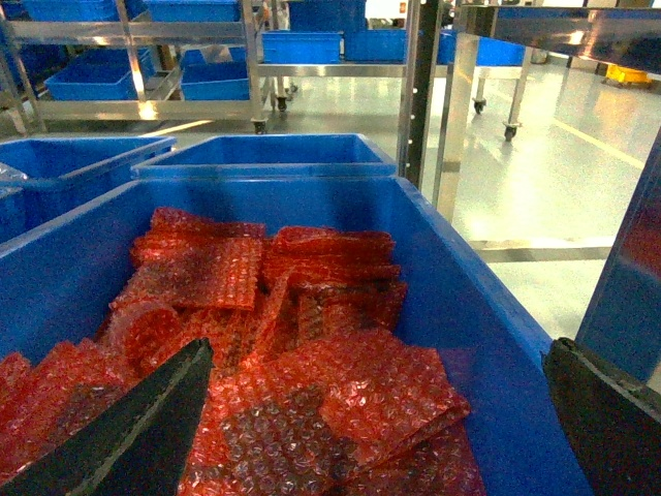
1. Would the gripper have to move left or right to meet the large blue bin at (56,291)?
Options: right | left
left
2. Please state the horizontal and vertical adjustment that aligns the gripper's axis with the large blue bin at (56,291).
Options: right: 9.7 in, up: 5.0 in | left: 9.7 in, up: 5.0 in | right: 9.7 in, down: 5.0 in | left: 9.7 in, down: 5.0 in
left: 9.7 in, down: 5.0 in
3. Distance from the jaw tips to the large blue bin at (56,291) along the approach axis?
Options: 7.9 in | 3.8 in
7.9 in
